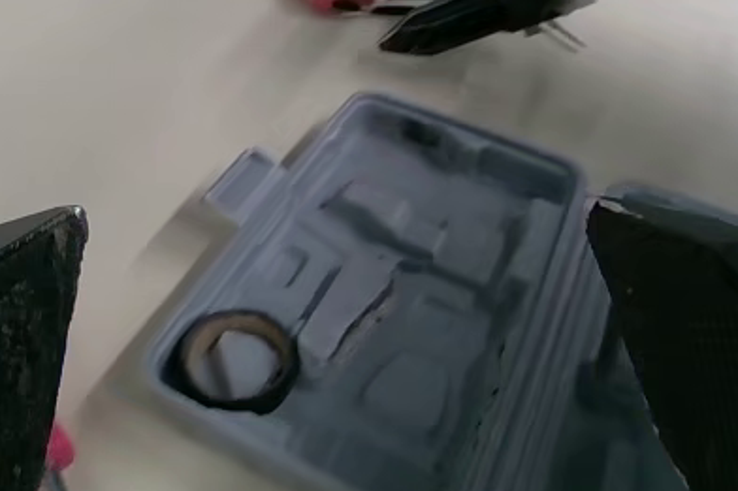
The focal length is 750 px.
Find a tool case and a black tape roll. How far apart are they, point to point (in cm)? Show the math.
Tool case: pixel (415, 249), depth ~ 30.7 cm
Black tape roll: pixel (198, 341), depth ~ 26.6 cm
Offset in the image plane ~ 8.9 cm
Depth offset = 30.7 - 26.6 = 4.1 cm
Straight-line distance = sqrt(offset in the image plane**2 + depth offset**2) = sqrt(8.9**2 + 4.1**2) = 9.8 cm
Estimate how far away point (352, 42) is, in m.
0.44
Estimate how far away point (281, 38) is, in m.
0.44
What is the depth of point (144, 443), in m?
0.24
